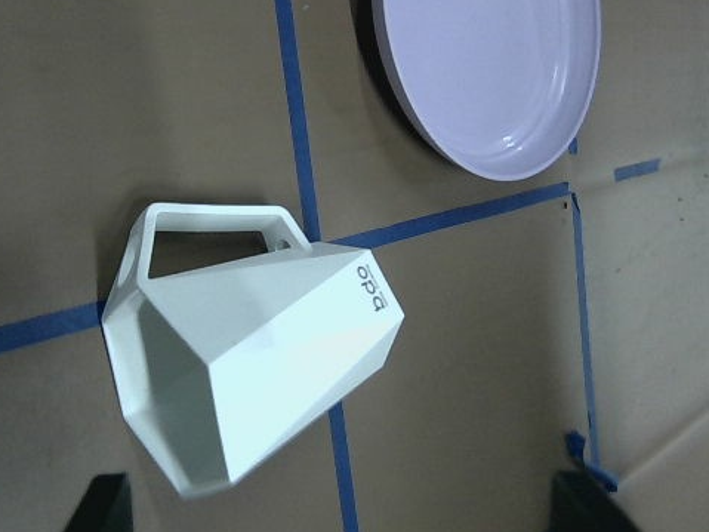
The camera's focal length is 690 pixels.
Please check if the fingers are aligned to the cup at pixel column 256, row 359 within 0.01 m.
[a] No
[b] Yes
a
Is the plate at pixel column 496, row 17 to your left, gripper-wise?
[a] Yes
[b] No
b
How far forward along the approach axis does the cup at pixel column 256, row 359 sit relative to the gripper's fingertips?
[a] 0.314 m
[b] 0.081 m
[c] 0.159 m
b
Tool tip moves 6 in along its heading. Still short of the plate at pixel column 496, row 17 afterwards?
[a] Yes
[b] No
a
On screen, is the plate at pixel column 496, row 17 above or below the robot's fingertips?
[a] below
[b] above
b
